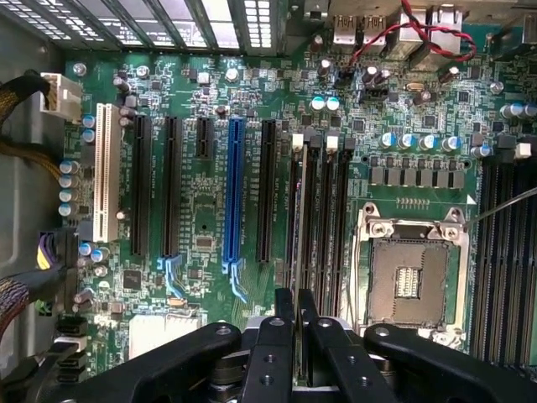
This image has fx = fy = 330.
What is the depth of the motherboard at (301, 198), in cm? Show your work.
Actual size ~ 27.2 cm
Edge pixels: (60, 212), (480, 188)
Apparent size = sqrt((480 - 60)**2 + (212 - 188)**2) = 421 px
Distance = focal length * actual size / apparent size = 330 * 27.2 / 421 = 21.3 cm
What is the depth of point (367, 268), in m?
0.22
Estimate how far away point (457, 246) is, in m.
0.21
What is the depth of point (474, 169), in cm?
21.4
